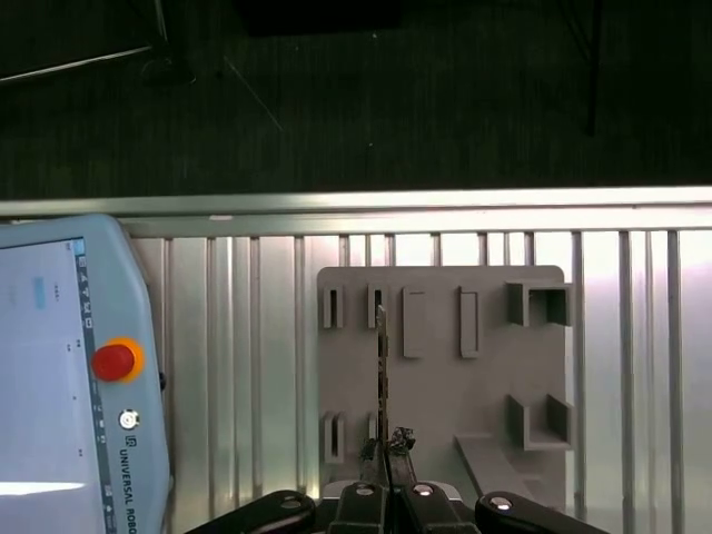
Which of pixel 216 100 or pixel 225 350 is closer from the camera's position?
pixel 225 350

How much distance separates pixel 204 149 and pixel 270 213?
3.068 feet

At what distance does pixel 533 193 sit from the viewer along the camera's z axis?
1.228 feet

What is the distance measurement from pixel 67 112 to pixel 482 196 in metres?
1.330

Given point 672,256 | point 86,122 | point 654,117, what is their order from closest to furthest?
point 672,256 < point 654,117 < point 86,122

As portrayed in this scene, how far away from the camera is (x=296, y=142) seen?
1193 mm

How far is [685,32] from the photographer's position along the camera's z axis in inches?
44.77

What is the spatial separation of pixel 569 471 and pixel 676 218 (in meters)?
0.233

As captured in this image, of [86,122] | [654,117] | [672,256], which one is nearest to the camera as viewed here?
[672,256]

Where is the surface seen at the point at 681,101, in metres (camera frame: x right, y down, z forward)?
(0.847, -0.443, 1.133)

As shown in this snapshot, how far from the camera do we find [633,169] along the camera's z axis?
1137 mm

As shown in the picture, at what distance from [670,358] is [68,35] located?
158.6 centimetres

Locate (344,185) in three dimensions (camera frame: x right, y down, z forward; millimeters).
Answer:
(-32, -232, 1183)

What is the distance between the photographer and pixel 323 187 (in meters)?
1.186

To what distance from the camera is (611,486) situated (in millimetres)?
368

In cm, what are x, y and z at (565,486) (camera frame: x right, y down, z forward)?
(17.6, 18.0, 36.5)

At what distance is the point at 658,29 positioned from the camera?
44.94 inches

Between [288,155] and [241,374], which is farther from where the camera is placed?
[288,155]

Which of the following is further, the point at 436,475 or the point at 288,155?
the point at 288,155

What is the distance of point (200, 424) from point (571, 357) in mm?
328

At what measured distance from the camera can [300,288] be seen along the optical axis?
1.271ft

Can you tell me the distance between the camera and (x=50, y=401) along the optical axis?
1.204 ft

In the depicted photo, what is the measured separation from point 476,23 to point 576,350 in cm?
108.9
